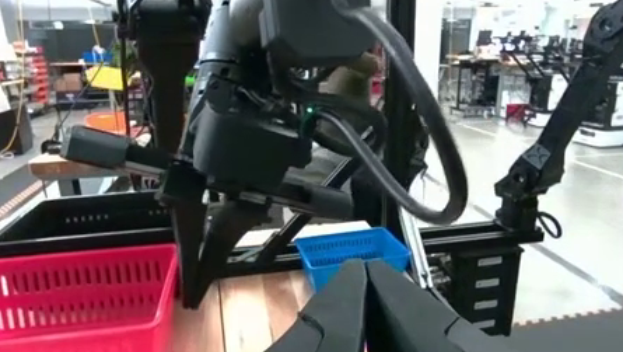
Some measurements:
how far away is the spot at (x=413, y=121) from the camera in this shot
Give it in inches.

That's 28.4 inches.

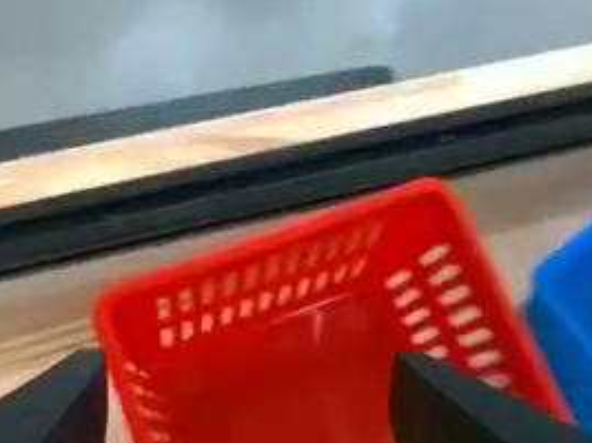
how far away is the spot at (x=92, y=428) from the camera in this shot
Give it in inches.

That's 3.4 inches.

